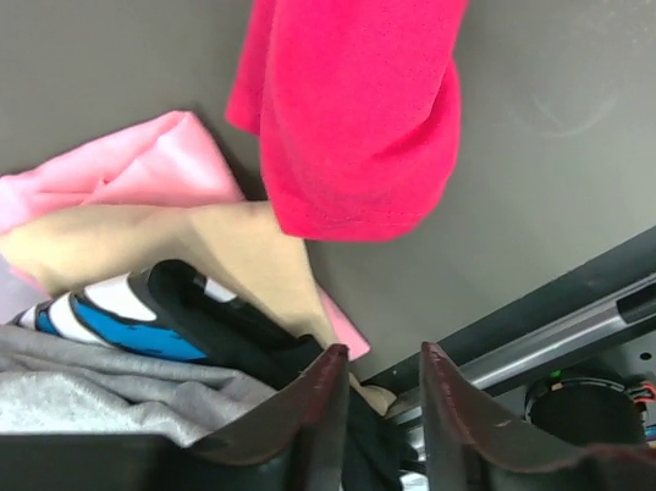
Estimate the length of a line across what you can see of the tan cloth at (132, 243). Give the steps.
Physical span ≈ 15.6 cm
Edges: (27, 224), (313, 277)
Apparent span = √((313 - 27)² + (277 - 224)²) = 291 px
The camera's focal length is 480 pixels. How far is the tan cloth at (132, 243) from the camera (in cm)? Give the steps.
Depth = focal length · physical span / apparent span = 480 · 15.6 / 291 = 25.7 cm
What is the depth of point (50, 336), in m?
0.253
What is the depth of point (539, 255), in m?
0.249
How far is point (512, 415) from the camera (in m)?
0.090
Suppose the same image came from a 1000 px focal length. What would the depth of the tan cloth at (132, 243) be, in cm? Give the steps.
Depth = focal length · physical span / apparent span = 1000 · 15.6 / 291 = 53.6 cm
